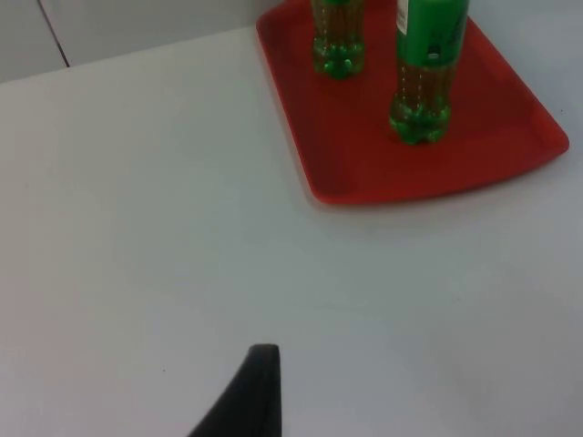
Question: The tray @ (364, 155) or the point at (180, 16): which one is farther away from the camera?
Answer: the point at (180, 16)

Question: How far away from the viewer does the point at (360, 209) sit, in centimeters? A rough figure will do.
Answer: 52 cm

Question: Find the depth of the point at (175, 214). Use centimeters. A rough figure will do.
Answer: 54 cm

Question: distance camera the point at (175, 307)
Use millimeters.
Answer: 470 mm

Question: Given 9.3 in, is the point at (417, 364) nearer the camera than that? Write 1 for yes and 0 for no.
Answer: 0

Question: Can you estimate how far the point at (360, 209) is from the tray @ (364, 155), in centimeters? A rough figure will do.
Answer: 7 cm

